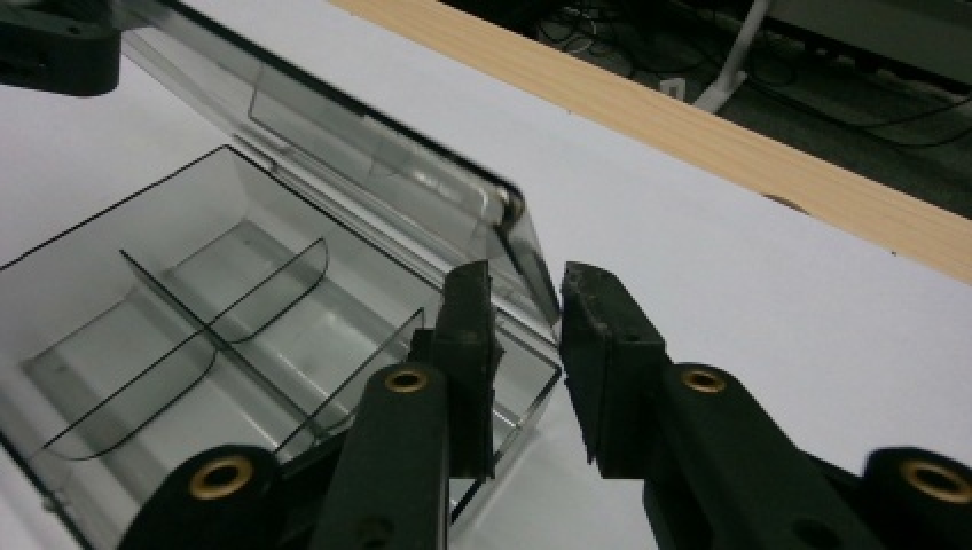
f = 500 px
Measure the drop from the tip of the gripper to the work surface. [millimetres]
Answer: The tips are 103 mm up.
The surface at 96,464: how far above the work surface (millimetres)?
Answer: Its height is 0 mm.
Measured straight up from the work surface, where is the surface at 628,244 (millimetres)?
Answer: Its height is 0 mm.
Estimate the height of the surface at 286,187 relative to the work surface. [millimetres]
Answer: It's 44 mm up.
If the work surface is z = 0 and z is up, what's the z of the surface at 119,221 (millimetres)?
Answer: It's 41 mm up.
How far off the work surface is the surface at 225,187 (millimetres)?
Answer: It's 25 mm up.
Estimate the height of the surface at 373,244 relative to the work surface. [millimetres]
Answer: It's 44 mm up.
